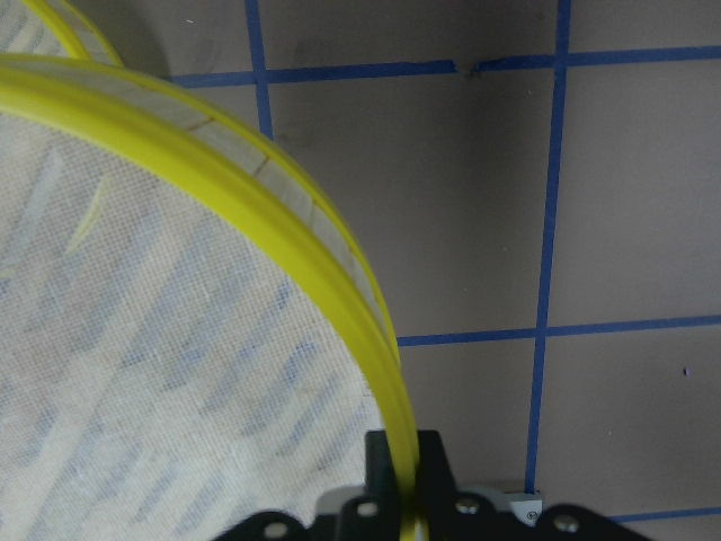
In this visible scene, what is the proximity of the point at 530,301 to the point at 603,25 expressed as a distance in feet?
0.768

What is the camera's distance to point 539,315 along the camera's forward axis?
48.4 centimetres

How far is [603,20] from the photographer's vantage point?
15.69 inches

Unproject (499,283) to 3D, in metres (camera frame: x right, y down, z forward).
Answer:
(0.120, 0.015, 0.471)

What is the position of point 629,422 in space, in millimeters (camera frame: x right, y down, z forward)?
(267, 158, 530)

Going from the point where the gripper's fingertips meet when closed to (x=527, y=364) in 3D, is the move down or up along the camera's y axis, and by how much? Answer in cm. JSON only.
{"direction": "down", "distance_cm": 3.4}

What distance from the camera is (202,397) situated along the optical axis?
0.165 meters

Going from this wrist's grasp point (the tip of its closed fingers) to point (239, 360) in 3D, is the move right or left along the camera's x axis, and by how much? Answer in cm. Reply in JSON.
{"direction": "left", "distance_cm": 5.1}

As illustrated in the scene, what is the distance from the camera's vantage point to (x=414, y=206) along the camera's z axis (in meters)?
0.444

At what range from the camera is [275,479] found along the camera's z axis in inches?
6.93

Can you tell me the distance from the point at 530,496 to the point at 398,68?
0.450 meters

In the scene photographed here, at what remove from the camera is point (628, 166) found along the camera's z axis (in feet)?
1.439

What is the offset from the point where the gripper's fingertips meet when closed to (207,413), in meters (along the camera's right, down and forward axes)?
(-0.062, -0.013, 0.007)

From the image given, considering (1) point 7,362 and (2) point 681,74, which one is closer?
(1) point 7,362

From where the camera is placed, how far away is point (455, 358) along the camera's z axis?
1.628ft

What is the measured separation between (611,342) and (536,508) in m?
0.200

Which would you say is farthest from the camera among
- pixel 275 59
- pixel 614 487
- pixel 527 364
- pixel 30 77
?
pixel 614 487

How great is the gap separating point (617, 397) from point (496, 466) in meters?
0.141

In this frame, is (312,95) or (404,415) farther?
(312,95)

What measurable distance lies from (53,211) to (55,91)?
0.049 meters

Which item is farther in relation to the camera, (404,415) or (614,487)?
(614,487)

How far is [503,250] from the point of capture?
460 mm

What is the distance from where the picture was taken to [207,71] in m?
0.400

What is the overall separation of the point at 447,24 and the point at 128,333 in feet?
1.122

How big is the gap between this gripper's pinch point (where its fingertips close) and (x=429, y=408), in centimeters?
36.7

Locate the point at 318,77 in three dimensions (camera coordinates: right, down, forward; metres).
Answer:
(-0.038, -0.148, 0.404)

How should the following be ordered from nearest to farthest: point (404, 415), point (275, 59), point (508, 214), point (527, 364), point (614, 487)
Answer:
1. point (404, 415)
2. point (275, 59)
3. point (508, 214)
4. point (527, 364)
5. point (614, 487)
